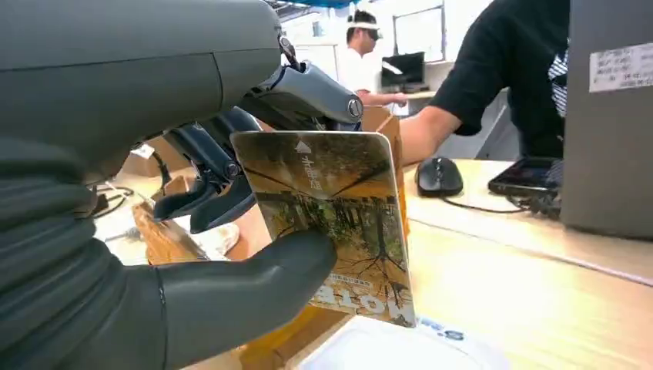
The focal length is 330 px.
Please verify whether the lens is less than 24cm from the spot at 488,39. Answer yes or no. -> No
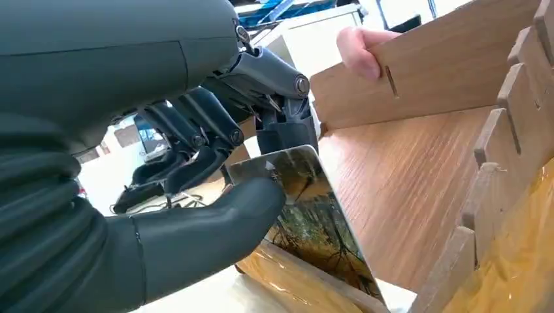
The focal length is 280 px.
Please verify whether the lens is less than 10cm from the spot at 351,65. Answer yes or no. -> No
